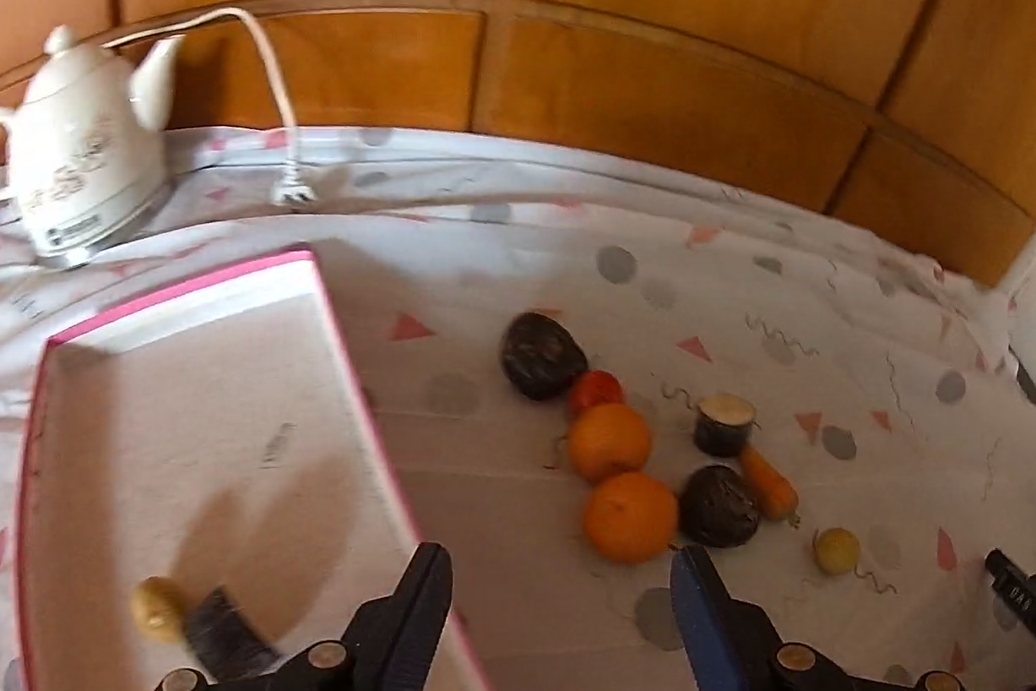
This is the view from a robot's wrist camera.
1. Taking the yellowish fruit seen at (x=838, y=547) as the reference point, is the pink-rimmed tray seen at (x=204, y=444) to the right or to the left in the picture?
left
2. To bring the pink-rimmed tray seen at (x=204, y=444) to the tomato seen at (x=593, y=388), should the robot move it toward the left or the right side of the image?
right
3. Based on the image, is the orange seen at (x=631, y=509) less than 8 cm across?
yep
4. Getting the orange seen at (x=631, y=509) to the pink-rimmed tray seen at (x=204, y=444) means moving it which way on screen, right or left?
left
